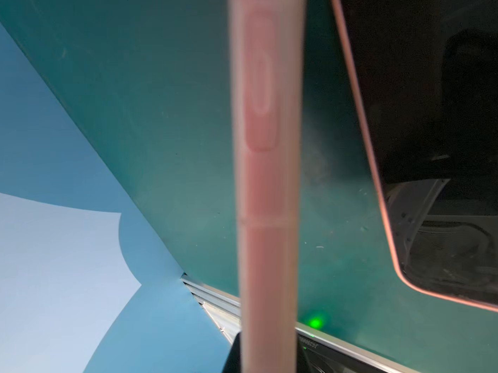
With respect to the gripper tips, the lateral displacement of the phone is 56 millimeters to the right.
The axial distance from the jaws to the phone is 11 millimeters.
